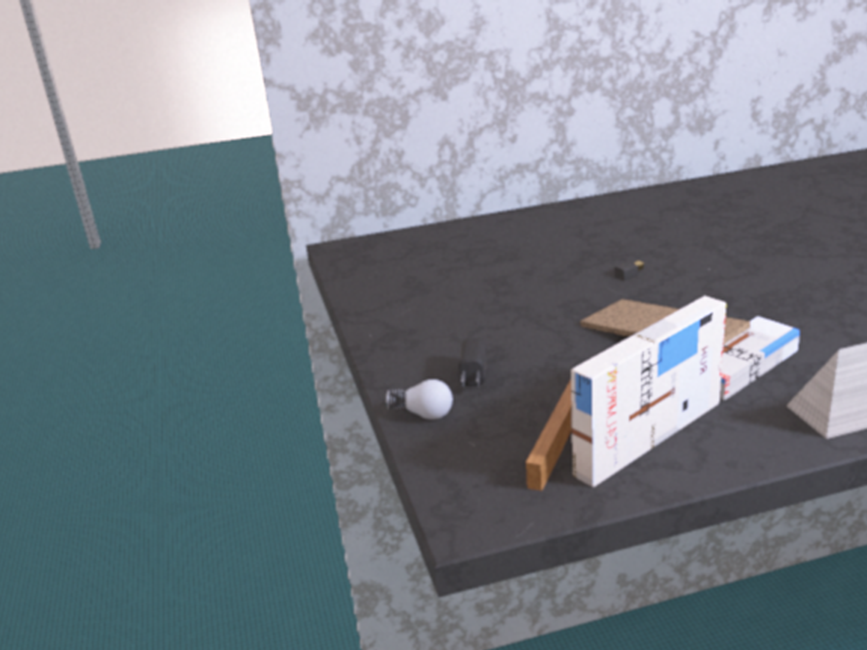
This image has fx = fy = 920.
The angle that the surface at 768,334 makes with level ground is 0°.
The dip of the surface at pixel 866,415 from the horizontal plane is 90°.
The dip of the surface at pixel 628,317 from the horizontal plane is 8°.
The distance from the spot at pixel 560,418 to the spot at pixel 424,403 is 113 millimetres.
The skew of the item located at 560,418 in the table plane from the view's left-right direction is 67°.
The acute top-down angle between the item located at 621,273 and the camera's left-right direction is 33°.
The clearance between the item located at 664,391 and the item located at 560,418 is 17 millimetres.
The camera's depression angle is 27°.
